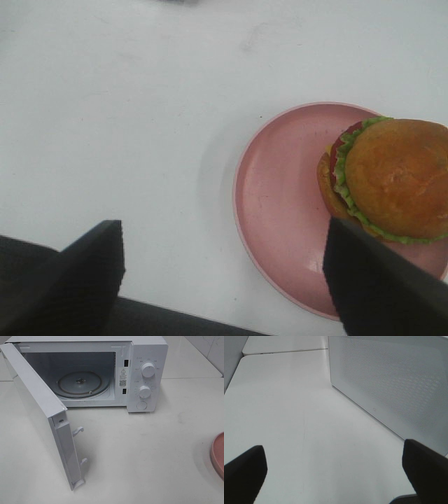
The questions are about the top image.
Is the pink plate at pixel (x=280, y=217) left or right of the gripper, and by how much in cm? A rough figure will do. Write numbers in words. right six centimetres
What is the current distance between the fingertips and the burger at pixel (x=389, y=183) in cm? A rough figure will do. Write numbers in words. nineteen centimetres
